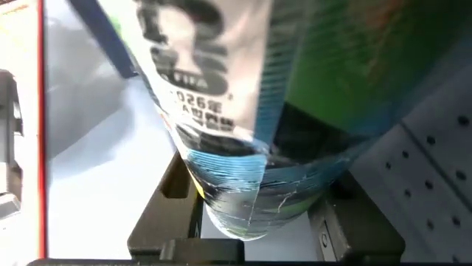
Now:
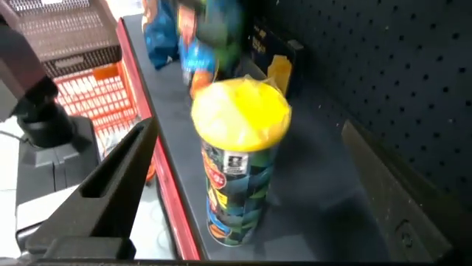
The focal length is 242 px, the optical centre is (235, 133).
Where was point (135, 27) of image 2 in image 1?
out of view
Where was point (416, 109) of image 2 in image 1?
out of view
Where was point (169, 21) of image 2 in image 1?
out of view
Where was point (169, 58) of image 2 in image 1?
out of view
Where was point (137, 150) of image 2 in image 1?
on the gripper
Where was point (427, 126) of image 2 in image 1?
out of view
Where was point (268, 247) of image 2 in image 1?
out of view
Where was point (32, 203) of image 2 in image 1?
out of view
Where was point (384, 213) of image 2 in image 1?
on the gripper
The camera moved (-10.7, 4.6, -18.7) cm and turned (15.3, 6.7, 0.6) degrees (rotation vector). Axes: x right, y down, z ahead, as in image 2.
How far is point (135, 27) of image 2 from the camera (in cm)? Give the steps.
In image 1: out of view, so can't triangulate
Depth by eye ≈ 67.7 cm
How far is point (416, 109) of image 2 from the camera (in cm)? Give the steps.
In image 1: out of view, so can't triangulate
Depth by eye ≈ 29.7 cm
